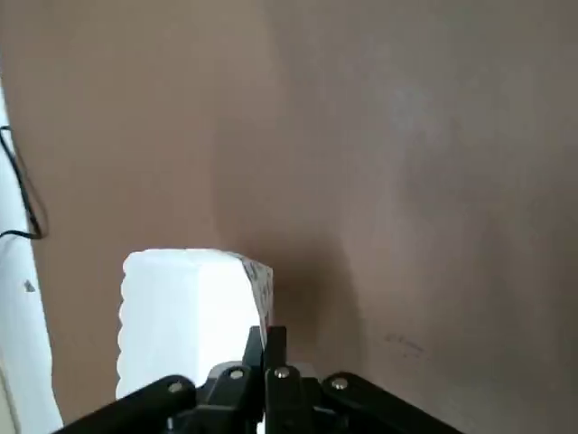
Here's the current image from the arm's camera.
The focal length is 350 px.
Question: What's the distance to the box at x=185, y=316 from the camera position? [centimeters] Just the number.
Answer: 19.1

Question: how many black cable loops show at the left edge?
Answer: Just one.

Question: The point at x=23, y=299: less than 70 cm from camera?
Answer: Yes

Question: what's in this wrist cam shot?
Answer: A black gripper is at or near a white box-like object with a scalloped edge, against a plain brown surface.

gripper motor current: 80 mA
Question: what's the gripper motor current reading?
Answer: The gripper motor current reads 80 mA.

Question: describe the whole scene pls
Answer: Most of the view is a plain brown surface with soft shadows and some glare. A white block-like object with a wavy left edge and a patterned right side sits by the black gripper at the bottom. On the left edge there's a white strip with a black cable looping over it.

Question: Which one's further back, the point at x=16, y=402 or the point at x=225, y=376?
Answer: point at x=16, y=402

